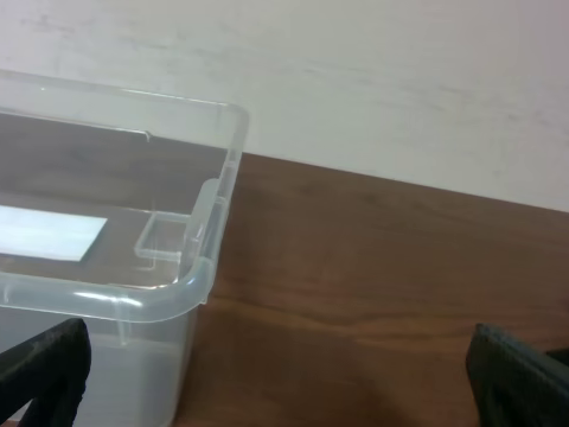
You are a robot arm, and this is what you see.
Prompt: Looking at this photo, is the spot at 287,395 or the spot at 149,281 farther from where the picture was taken? Tell me briefly.
Response: That's the spot at 149,281.

Prompt: what is distance between the spot at 287,395 and the spot at 373,222
No need to be exact. Tell me briefly.
Response: It comes to 0.28 metres.

Prompt: Which has the lower depth value, the spot at 164,325 or the spot at 319,250? Tell me briefly.
Response: Looks like the spot at 164,325.

Prompt: Need depth of the spot at 373,222 from the camera. No need to be exact. Tell me briefly.
Response: Roughly 0.50 metres.

Prompt: What's the distance from my viewpoint to the spot at 164,350? No need to be exact. Tell me briefly.
Response: Somewhere near 0.18 metres.

Prompt: Tell me how far into the scene the spot at 66,257 sits, measured from the camera. No need to be exact. Tell me briefly.
Response: That's 0.34 metres.

Prompt: Measure the straight-line distance from the spot at 149,281 to the spot at 164,350. No need to be exact. Tell me briefly.
Response: My estimate is 0.17 metres.

